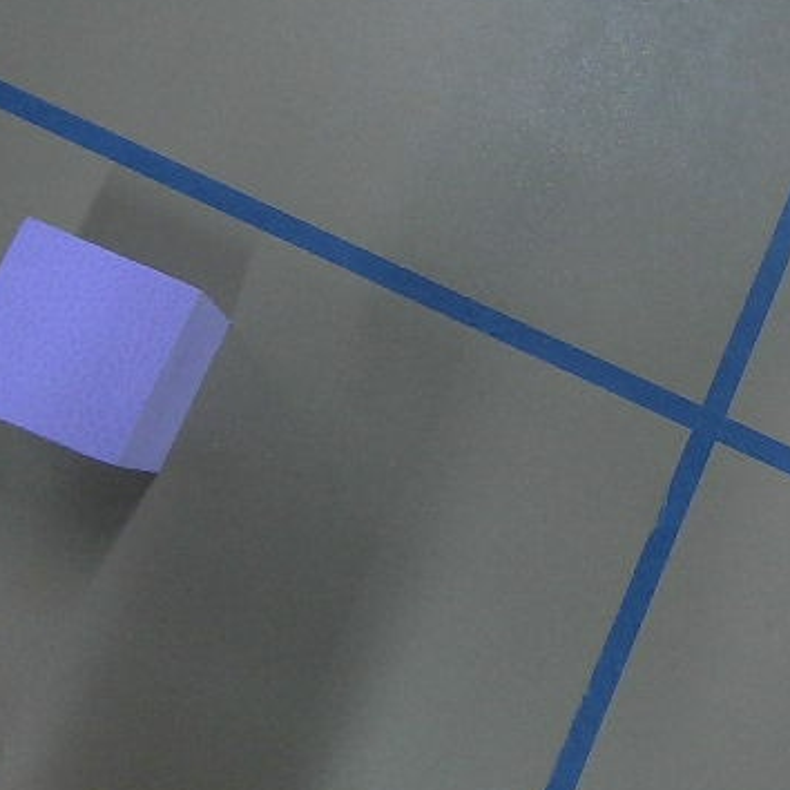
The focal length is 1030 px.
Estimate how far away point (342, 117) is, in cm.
40.5
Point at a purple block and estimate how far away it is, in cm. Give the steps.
Pixel: (88, 349)
Edge pixels: (47, 437), (124, 256)
Size in pixels = sqrt((124 - 47)^2 + (437 - 256)^2) = 197 px
True size: about 6.0 cm
Distance = focal length * true size / size in pixels = 1030 * 6.0 / 197 = 31.4 cm
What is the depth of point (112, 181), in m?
0.391
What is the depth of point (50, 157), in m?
0.390
